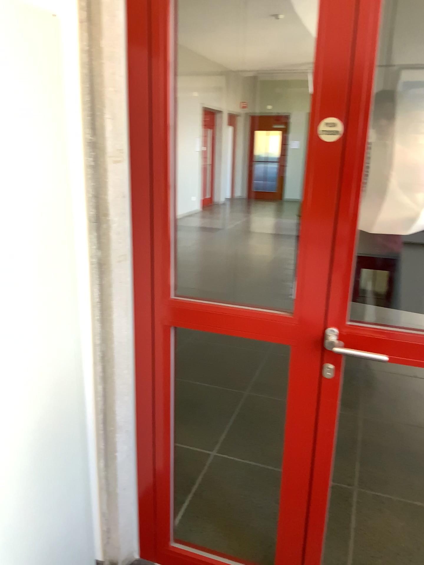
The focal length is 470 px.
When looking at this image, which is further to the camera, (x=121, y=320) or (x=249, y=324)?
(x=121, y=320)

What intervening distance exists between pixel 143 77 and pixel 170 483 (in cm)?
176

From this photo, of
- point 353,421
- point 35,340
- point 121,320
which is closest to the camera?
point 35,340

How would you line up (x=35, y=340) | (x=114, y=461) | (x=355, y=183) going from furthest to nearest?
(x=114, y=461), (x=35, y=340), (x=355, y=183)

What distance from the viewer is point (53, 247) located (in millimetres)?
1376

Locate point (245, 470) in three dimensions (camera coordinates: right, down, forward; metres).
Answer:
(0.17, 0.98, 2.38)

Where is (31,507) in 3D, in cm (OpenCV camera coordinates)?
(-54, 69, 141)

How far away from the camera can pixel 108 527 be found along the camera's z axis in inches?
68.5

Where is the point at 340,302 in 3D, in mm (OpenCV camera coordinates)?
(363, 73, 1320)

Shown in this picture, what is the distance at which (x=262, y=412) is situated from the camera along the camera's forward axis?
2871 mm

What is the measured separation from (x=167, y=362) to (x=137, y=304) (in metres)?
0.22

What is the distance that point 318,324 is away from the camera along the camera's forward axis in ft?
4.46

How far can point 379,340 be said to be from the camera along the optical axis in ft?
4.27

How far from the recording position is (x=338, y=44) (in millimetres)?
1166

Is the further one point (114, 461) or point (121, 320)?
point (114, 461)

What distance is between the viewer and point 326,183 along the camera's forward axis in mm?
1248

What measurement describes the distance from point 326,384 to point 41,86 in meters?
1.16

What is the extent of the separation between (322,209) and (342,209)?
0.18 ft

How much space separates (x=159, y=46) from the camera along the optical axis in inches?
51.4

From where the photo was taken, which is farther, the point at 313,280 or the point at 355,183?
the point at 313,280

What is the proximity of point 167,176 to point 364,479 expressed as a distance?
1.83 m

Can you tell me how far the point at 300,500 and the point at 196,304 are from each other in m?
0.72

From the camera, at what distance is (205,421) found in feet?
9.13
